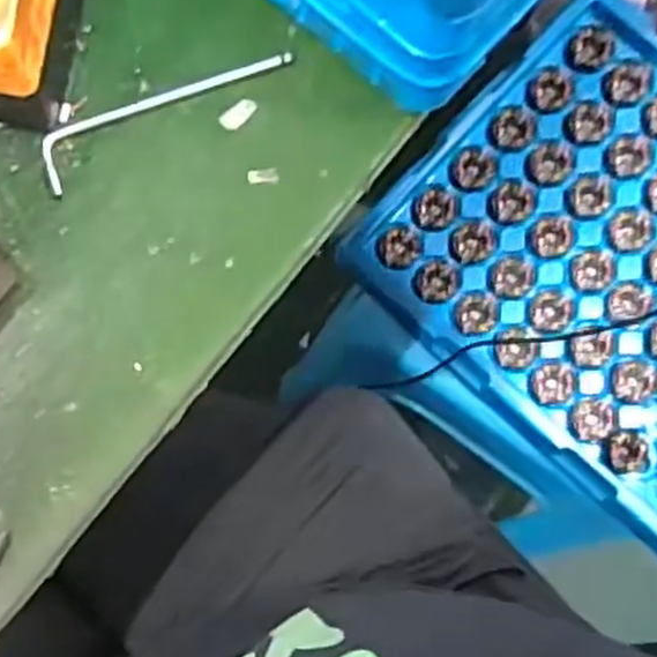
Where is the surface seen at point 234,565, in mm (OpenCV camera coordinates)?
(-54, 139, 449)

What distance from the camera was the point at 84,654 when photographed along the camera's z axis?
19.09 inches

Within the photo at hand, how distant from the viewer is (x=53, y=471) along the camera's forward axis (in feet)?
1.049

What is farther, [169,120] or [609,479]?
[609,479]

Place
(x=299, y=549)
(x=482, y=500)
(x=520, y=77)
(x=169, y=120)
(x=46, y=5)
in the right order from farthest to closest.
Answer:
(x=482, y=500), (x=520, y=77), (x=299, y=549), (x=169, y=120), (x=46, y=5)

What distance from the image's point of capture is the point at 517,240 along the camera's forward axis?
65.6 cm

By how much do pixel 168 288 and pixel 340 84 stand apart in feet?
0.355

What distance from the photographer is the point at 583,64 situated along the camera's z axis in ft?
2.245

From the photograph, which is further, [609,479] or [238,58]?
[609,479]

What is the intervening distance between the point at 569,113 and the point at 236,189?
40.0cm

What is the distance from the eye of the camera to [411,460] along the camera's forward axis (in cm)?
49.0

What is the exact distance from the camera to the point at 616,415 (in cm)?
63.3

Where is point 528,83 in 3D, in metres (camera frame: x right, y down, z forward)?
(0.138, -0.172, 0.678)

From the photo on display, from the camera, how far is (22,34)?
0.990 ft

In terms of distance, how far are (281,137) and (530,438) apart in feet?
1.183

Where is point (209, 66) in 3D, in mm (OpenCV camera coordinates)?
(-54, -108, 363)

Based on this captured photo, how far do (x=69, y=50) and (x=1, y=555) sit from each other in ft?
0.717

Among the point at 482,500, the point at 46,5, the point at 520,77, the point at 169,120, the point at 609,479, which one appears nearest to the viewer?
the point at 46,5

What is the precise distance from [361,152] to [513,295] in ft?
1.033

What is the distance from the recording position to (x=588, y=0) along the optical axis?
68.7cm

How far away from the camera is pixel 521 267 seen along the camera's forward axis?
2.135 feet

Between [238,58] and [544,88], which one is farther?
[544,88]

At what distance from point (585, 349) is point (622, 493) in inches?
4.27
